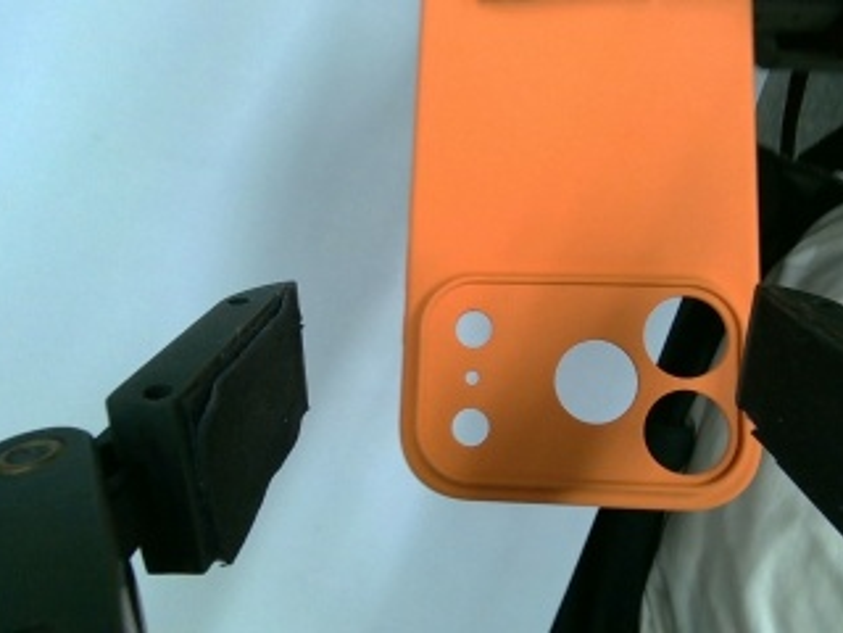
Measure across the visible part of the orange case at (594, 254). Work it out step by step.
Physical size ≈ 7.3 cm
Edge pixels: (409, 254), (754, 254)
Apparent size = 754 - 409 = 345 px
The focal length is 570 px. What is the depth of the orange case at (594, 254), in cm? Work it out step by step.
Distance = focal length · physical size / apparent size = 570 · 7.3 / 345 = 12.1 cm
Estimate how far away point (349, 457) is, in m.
0.244
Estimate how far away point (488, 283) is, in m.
0.121
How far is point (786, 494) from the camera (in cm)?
27.2
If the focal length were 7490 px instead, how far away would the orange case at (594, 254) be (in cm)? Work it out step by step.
Distance = focal length · physical size / apparent size = 7490 · 7.3 / 345 = 158.5 cm
